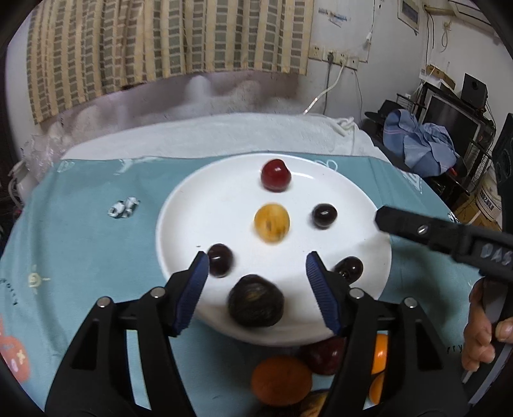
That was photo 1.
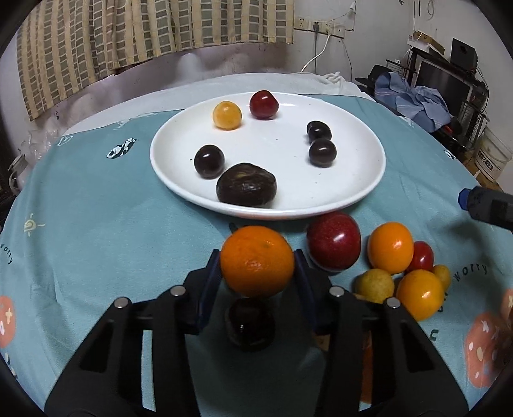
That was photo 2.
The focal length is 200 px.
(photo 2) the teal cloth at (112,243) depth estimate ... 14 cm
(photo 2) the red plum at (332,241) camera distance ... 11 cm
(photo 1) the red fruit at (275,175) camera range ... 26 cm
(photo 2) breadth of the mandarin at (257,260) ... 4 cm
